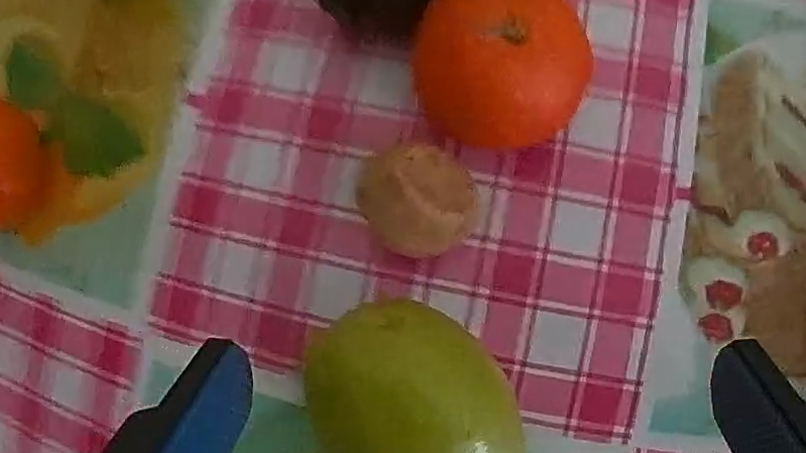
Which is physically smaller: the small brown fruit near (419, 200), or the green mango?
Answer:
small brown fruit
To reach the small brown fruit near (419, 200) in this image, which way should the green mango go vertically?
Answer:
up
